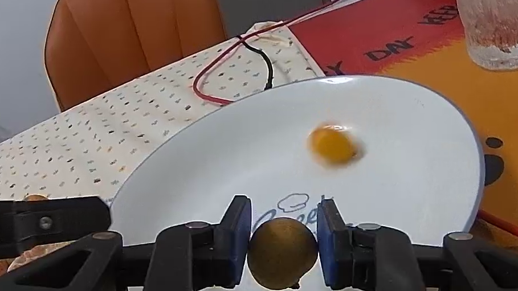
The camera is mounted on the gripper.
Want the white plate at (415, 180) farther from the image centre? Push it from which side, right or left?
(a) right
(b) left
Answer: (b) left
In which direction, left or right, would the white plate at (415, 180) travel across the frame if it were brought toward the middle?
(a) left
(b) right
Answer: (a) left
